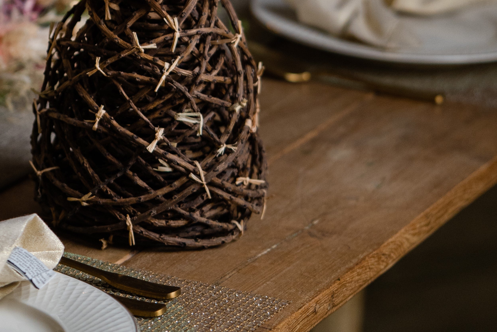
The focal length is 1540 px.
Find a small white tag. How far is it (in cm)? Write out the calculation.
Pixel: (29, 267)
Edge pixels: (11, 252), (48, 281)
Apparent span = √((48 - 11)² + (281 - 252)²) = 47 px
True span ≈ 3.2 cm
Depth = focal length × true span / apparent span = 1540 × 3.2 / 47 = 104.9 cm
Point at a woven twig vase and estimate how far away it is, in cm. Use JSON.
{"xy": [149, 120], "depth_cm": 114.2}
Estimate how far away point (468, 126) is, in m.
1.452
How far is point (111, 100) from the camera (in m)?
1.157
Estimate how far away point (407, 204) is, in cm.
128.5
